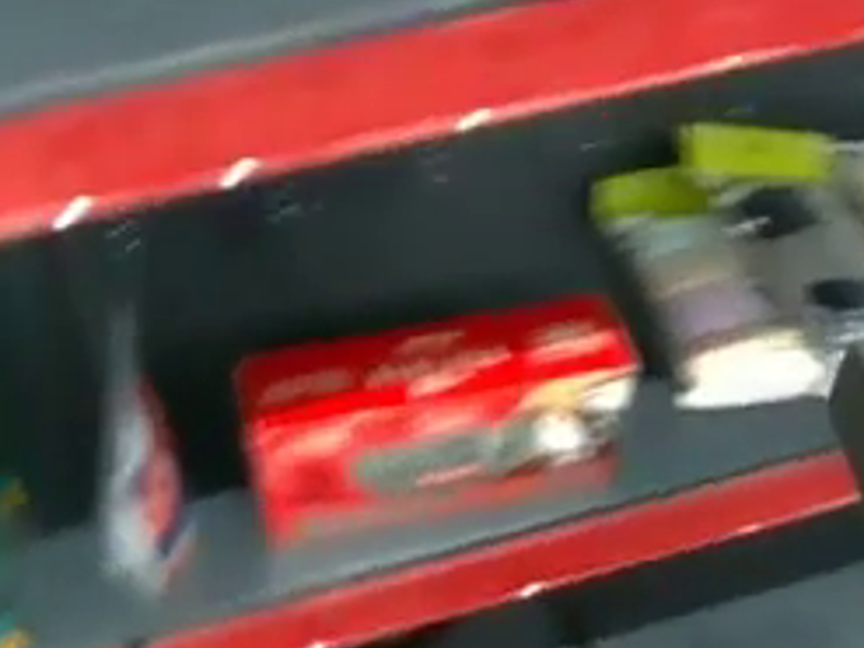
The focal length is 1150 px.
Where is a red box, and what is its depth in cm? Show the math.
Location: (442, 418)
Endpoints: (250, 451), (632, 383)
Apparent size = √((632 − 250)² + (451 − 383)²) = 388 px
Actual size ≈ 24.0 cm
Depth = focal length × actual size ÷ apparent size = 1150 × 24.0 ÷ 388 = 71.1 cm
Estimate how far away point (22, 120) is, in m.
0.414
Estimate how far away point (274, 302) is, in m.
0.903
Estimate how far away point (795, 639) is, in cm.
114.7
